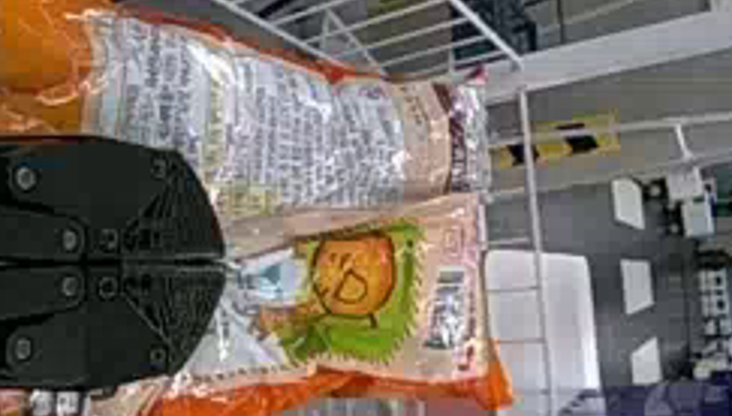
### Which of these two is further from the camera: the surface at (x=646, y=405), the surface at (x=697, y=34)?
the surface at (x=646, y=405)

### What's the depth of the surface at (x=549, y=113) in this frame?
2088 mm

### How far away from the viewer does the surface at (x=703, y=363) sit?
8432 mm

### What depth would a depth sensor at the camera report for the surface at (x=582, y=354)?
1172 mm

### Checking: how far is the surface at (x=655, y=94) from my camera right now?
1890 mm

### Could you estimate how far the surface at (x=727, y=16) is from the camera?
292 mm

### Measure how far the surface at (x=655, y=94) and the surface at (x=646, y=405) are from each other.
1225 mm

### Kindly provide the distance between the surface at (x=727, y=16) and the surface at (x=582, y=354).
982 mm

